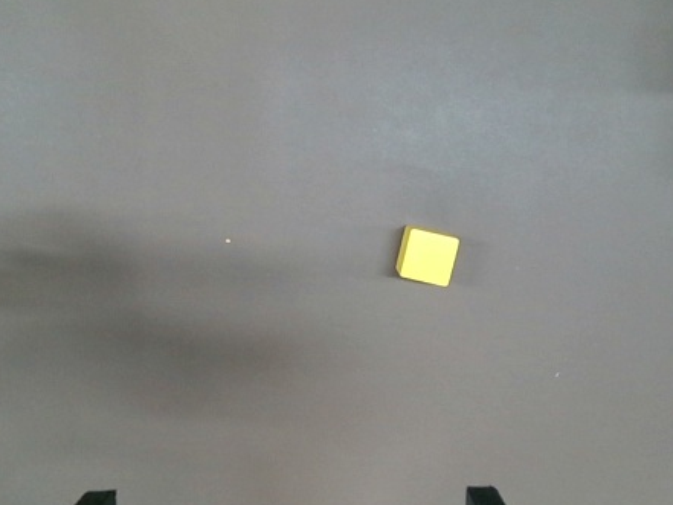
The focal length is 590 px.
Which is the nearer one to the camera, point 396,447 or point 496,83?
point 496,83

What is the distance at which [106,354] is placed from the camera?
656 millimetres

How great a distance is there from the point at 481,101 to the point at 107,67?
1.267ft

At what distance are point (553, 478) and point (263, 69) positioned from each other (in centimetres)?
55.4

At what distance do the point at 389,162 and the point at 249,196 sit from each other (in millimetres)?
152

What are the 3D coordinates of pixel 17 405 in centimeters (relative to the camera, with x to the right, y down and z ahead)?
(-36.9, 17.6, 66.7)

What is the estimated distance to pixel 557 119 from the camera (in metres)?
0.614

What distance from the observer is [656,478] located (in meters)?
0.661

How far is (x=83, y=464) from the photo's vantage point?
675 mm

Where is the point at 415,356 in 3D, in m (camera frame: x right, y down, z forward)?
(0.088, 0.115, 0.649)

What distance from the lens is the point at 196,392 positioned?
0.660m

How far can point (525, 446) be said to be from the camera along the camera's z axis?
659mm

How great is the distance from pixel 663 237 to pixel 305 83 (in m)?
0.409

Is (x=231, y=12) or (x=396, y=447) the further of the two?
(x=396, y=447)

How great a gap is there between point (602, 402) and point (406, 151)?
1.158 ft

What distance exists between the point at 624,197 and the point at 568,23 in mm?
186

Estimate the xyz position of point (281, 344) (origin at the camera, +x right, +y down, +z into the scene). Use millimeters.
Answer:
(-61, 102, 651)

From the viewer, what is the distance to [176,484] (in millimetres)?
676

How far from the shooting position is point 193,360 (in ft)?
2.149

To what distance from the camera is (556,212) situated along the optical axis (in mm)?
626
